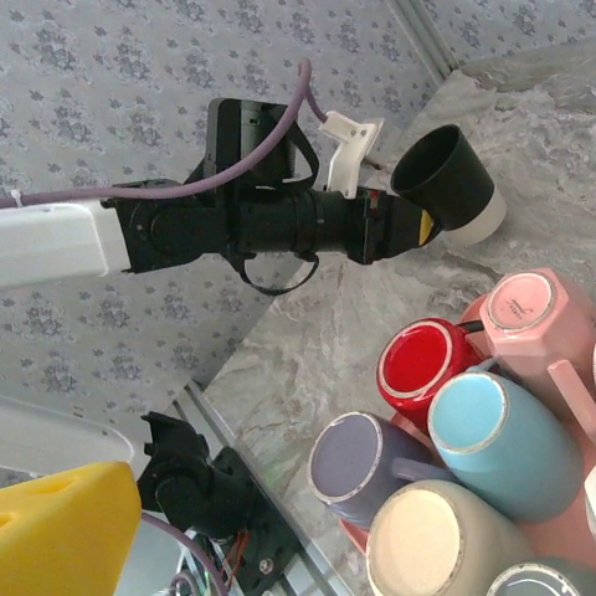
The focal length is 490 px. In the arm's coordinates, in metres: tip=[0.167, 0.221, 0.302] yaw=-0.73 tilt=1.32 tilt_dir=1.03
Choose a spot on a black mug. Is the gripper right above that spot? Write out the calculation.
Black mug: pixel (448, 174)
Spot straight below the gripper: below the picture
Offset right in the picture ~ -0.022 m
Offset up in the picture ~ 0.372 m
Picture right, in the arm's axes = (cos(yaw), sin(yaw)) = (cos(-0.73), sin(-0.73)) = (0.745, -0.667)
Picture up, in the arm's axes = (-sin(yaw), cos(yaw)) = (0.667, 0.745)
Move = offset right * picture right + offset up * picture up = -0.022 * (0.745, -0.667) + 0.372 * (0.667, 0.745) = (0.232, 0.292) m
Target = tip + move = (0.167, 0.221) + (0.232, 0.292) = (0.399, 0.513) m
Distance to move = sqrt(0.232**2 + 0.292**2) = 0.373 m
Lined up (within 0.02 m)? 0.373 >= 0.02, so no
